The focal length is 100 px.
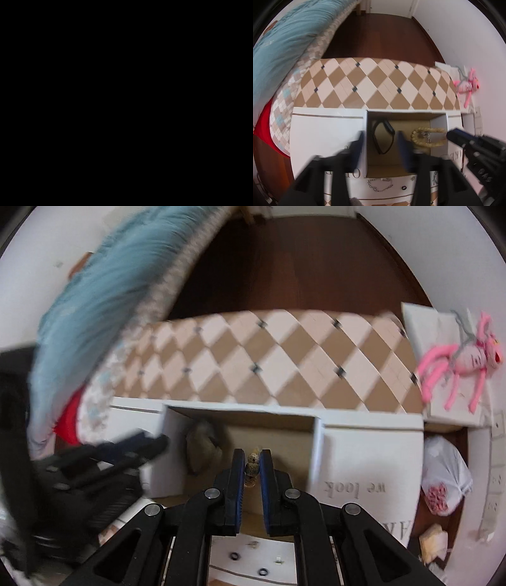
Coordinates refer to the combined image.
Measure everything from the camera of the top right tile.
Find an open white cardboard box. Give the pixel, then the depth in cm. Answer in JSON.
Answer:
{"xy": [439, 123], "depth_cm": 20.6}

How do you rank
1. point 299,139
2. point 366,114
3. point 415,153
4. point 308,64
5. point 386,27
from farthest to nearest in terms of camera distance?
point 386,27
point 308,64
point 299,139
point 366,114
point 415,153

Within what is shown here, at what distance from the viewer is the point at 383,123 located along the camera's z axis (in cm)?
22.5

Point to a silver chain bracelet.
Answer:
(380, 187)

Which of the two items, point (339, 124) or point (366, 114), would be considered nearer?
point (366, 114)

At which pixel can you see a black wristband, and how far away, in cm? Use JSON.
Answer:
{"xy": [383, 138], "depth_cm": 22.0}

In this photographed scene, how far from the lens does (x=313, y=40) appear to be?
27.8 centimetres

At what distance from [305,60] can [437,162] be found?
458 mm

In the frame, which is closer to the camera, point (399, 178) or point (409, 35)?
point (399, 178)

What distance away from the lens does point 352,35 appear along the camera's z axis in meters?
0.936

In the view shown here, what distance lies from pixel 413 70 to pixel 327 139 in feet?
1.053

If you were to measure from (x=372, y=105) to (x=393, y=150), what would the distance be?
12.2cm

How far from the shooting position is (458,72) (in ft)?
2.080

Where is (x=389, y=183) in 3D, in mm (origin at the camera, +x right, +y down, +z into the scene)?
(22, 189, 189)

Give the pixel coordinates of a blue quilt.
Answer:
(284, 39)

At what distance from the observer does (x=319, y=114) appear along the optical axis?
218 millimetres

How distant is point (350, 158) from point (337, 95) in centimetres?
20.1

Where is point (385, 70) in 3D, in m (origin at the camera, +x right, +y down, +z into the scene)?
(0.017, -0.110, 0.276)

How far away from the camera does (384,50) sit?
905 millimetres

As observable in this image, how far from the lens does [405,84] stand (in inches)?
10.63

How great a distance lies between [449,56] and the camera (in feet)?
2.525
